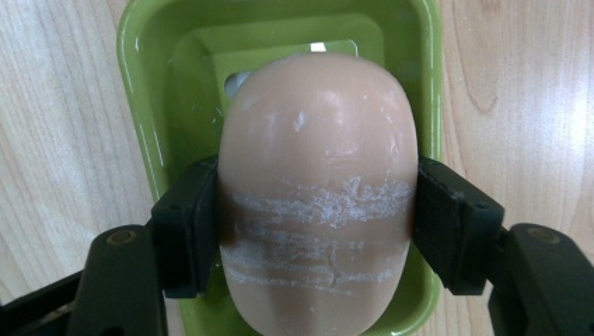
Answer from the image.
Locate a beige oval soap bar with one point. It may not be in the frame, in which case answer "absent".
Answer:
(320, 140)
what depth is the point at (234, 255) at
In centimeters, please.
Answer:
~7.4 centimetres
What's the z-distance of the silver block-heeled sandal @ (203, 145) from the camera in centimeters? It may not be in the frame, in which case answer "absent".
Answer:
absent
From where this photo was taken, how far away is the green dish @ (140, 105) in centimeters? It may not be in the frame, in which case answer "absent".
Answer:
~8.7 centimetres
